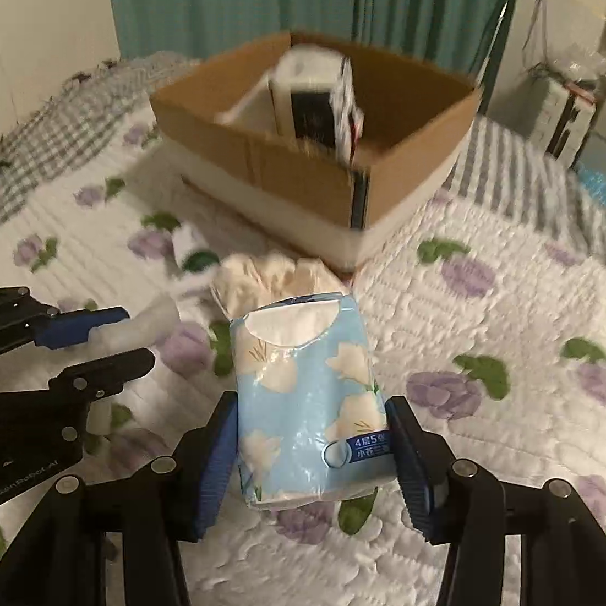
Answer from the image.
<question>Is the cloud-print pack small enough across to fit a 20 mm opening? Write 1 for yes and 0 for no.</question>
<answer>0</answer>
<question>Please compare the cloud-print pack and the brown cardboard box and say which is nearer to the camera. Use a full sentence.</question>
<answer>Of the cloud-print pack and the brown cardboard box, nearest the camera position is the cloud-print pack.</answer>
